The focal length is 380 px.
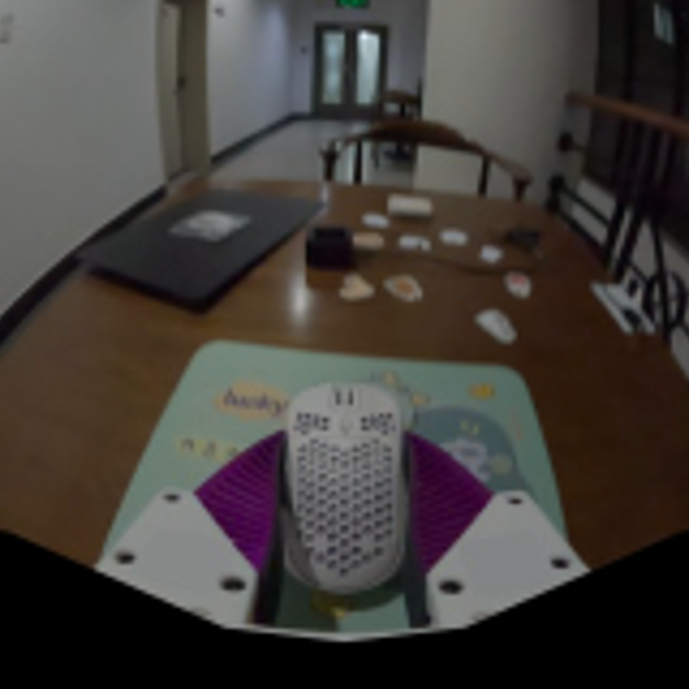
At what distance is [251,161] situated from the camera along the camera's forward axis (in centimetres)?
361.8

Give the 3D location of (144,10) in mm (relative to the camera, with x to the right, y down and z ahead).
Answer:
(-1415, -2229, 1479)

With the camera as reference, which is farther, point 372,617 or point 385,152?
point 385,152

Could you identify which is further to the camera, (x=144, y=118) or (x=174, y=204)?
(x=144, y=118)

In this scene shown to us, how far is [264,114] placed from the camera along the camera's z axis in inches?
184.32

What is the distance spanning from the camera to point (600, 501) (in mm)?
191

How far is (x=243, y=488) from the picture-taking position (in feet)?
0.351

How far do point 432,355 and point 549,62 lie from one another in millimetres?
1459

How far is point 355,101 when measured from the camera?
18.495 feet

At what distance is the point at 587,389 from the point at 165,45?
146.00 inches

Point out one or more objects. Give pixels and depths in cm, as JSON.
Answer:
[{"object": "pale mat", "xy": [230, 411], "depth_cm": 24.9}, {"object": "laptop", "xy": [195, 251], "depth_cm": 40.0}]

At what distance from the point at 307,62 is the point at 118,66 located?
489.1 cm

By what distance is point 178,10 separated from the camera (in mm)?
2121

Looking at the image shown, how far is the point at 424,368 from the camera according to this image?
292 mm

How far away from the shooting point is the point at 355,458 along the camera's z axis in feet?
0.447

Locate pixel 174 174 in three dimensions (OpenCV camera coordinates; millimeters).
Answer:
(-1682, -1621, 3150)

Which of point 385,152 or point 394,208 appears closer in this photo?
point 394,208

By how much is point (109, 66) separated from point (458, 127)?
211.7 cm
